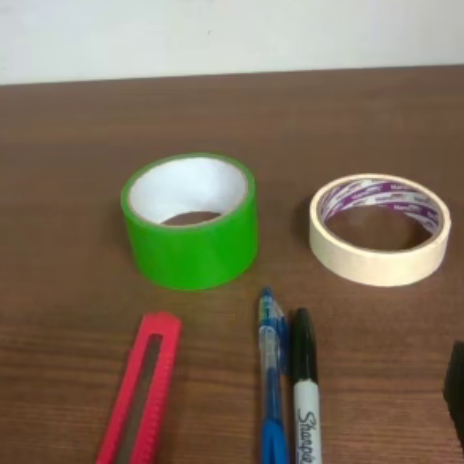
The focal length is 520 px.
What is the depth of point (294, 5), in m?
0.574
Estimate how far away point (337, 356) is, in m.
0.286
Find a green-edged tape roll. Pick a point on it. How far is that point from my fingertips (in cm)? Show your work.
Where the fingertips would meet: pixel (204, 366), depth: about 9.5 cm
Green-edged tape roll: pixel (194, 256), depth: about 32.2 cm
Ahead = object depth - fingertip depth = 32.2 - 9.5 = 22.7 cm
Right of the fingertips: about -0.6 cm
Down from the fingertips: about 1.5 cm
Distance = sqrt(ahead^2 + right^2 + down^2) = sqrt(22.7^2 + (-0.6)^2 + 1.5^2) = 22.8 cm
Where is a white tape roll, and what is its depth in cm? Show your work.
Location: (371, 266)
Edges: (310, 229), (448, 229)
Size in the image = 448 - 310 = 138 px
True size: about 8.7 cm
Depth = focal length * true size / size in the image = 520 * 8.7 / 138 = 32.8 cm
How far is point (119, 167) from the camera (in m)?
0.472
